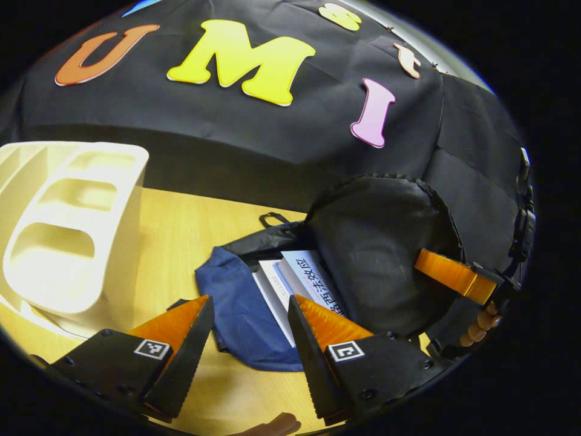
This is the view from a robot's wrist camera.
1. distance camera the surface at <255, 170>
about 561 mm
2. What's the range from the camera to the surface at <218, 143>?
about 459 mm
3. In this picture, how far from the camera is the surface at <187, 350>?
about 62 mm
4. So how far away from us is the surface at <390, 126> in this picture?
about 587 mm
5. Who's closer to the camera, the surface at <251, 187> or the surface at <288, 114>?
the surface at <288, 114>
